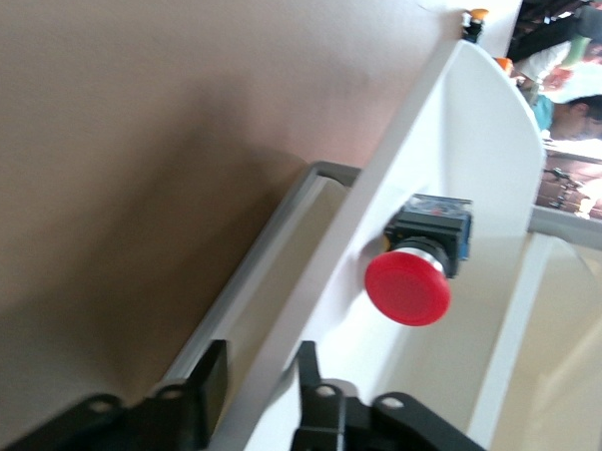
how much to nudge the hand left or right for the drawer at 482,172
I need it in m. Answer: 0.147 m to the right
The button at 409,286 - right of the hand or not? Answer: Yes
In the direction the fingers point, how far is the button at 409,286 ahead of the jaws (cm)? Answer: 0.9 cm
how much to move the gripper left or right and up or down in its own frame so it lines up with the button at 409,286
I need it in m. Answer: 0.065 m to the right, then 0.030 m up
